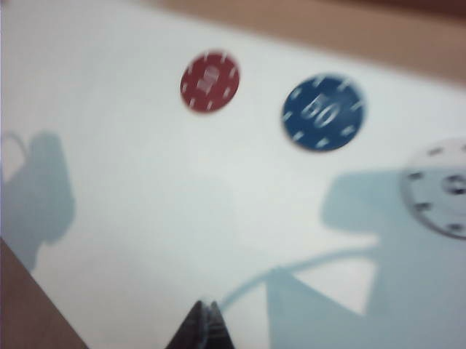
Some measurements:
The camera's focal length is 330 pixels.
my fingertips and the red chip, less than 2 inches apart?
No
